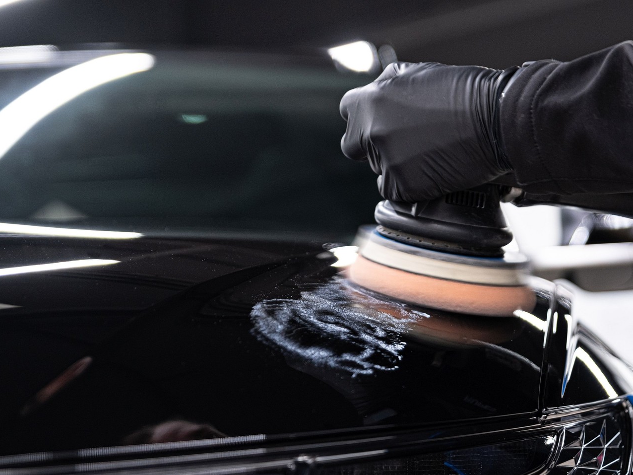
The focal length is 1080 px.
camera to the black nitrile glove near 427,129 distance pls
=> 82.3 centimeters
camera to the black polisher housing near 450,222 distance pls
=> 84.2 centimeters
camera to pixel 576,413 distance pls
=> 77.5 centimeters
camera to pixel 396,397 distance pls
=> 68.8 centimeters
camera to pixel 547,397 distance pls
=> 76.2 centimeters
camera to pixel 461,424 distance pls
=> 70.0 centimeters
